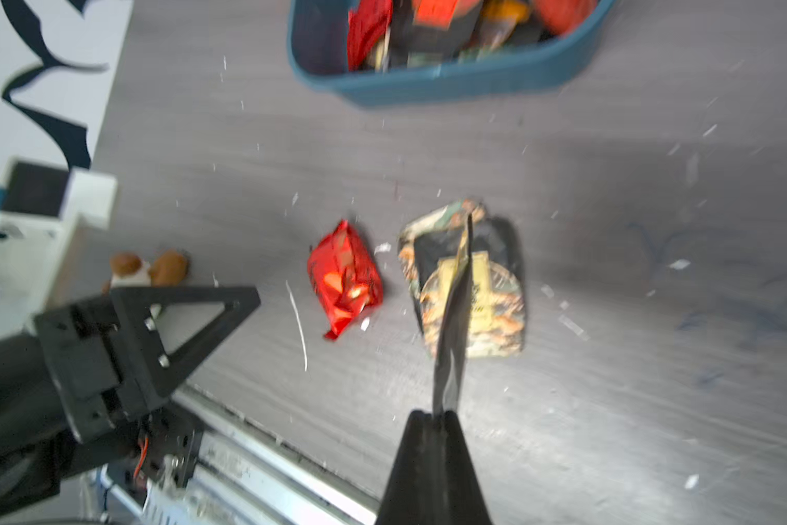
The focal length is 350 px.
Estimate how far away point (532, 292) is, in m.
0.245
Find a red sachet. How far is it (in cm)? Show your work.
Location: (345, 279)
Edges: (333, 231), (355, 318)
Size in pixels = √((355 - 333)² + (318 - 231)²) = 90 px
True size ≈ 6.8 cm
Depth = focal length × true size / size in pixels = 350 × 6.8 / 90 = 26.4 cm
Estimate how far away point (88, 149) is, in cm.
54.0
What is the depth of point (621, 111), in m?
0.236
